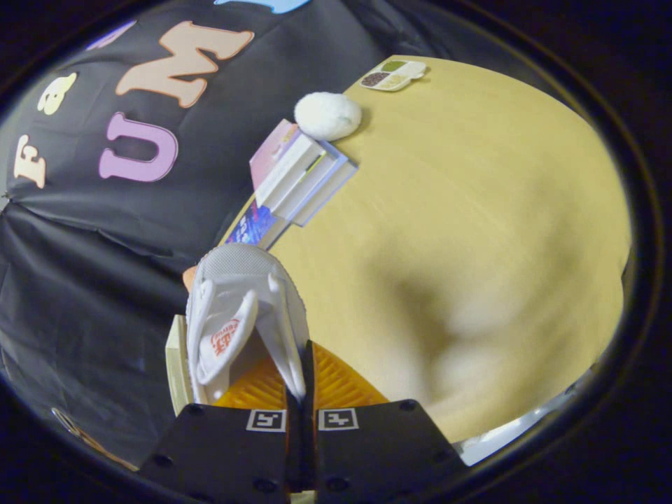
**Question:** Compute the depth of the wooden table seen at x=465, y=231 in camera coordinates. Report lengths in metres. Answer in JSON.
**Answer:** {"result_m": 0.244}

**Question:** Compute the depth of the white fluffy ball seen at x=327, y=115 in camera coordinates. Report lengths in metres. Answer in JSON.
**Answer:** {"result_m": 0.357}

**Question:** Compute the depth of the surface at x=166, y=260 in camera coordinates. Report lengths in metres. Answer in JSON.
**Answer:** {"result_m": 0.876}

